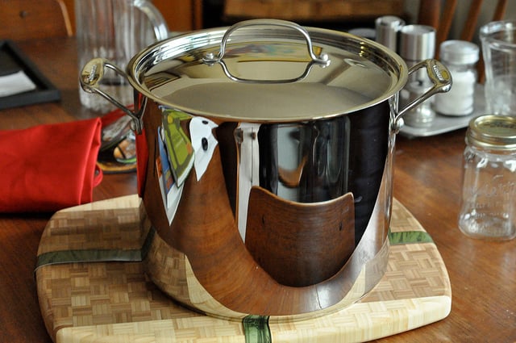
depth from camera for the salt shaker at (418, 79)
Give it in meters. Around 1.47 meters.
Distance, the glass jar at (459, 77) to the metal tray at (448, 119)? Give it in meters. Around 0.06 meters.
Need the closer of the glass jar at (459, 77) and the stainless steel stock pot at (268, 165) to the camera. The stainless steel stock pot.
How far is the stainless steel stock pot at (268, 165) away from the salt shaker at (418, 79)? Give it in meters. Around 0.50 meters.
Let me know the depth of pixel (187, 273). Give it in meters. Around 1.08 meters.
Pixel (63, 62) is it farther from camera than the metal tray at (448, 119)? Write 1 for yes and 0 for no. 1
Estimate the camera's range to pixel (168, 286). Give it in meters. Around 1.10 meters.
